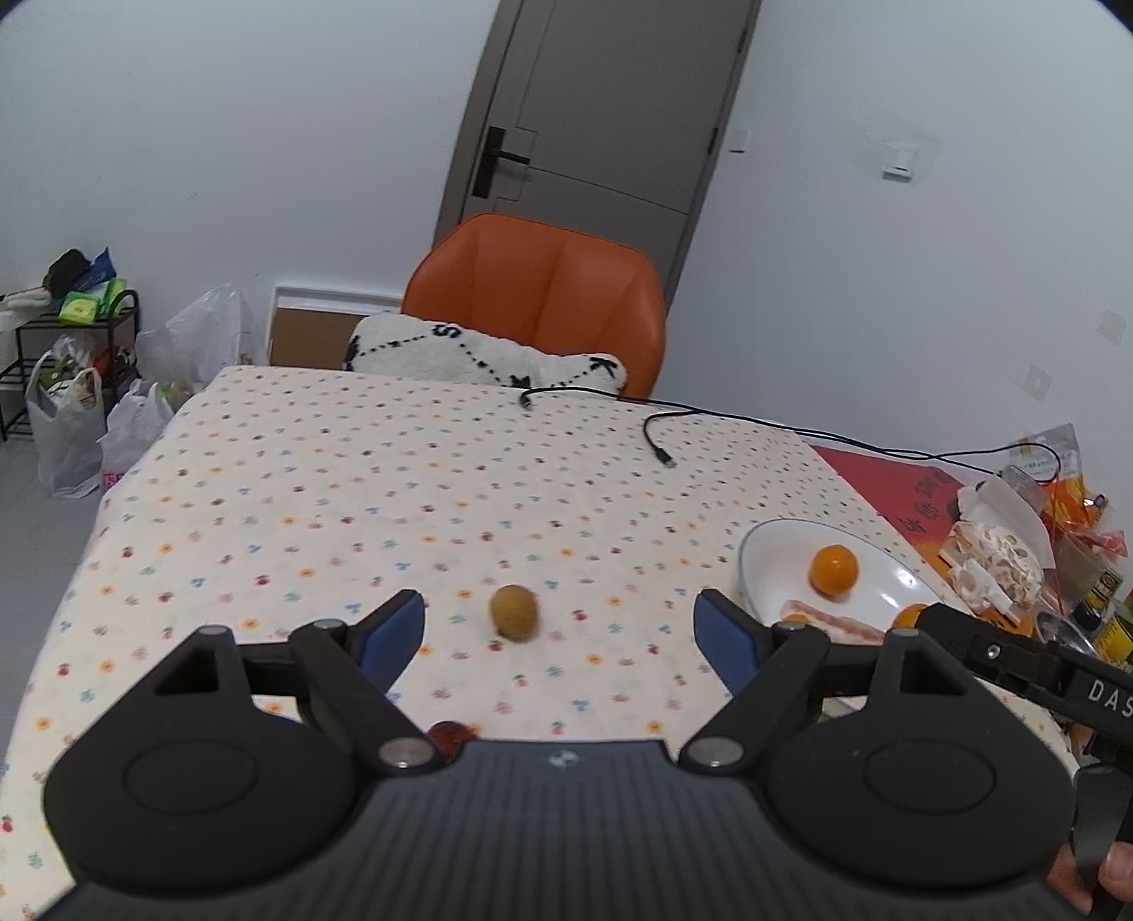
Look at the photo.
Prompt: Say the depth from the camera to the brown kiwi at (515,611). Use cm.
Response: Close to 25.8 cm.

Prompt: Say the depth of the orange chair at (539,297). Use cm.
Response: Close to 94.4 cm.

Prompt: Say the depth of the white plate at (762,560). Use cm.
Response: Close to 33.9 cm.

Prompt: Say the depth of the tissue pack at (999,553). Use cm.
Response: Close to 42.5 cm.

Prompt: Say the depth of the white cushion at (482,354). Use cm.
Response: Close to 84.5 cm.

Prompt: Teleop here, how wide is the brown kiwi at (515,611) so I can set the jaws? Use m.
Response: Something like 0.026 m.

